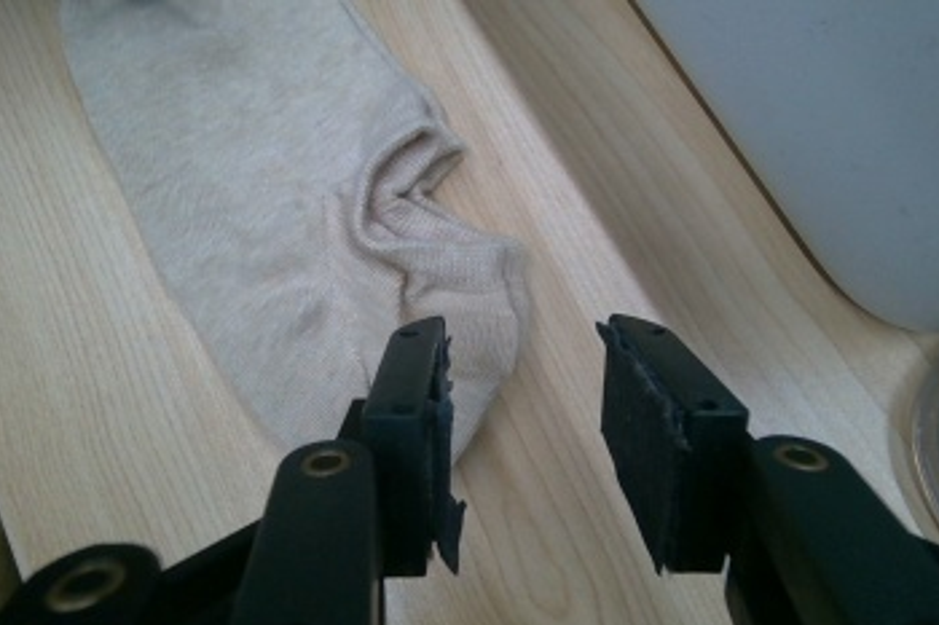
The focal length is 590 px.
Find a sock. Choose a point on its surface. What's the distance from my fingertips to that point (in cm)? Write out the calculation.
Where the fingertips would meet: at (522, 355), depth: about 11.2 cm
Sock: at (272, 226), depth: about 16.5 cm
Forward = object depth - fingertip depth = 16.5 - 11.2 = 5.3 cm
Right of the fingertips: about -6.7 cm
Down from the fingertips: about -3.3 cm
Distance = sqrt(forward^2 + right^2 + down^2) = sqrt(5.3^2 + (-6.7)^2 + (-3.3)^2) = 9.2 cm
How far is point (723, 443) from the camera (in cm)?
7.0
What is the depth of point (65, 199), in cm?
16.7
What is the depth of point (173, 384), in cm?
15.6
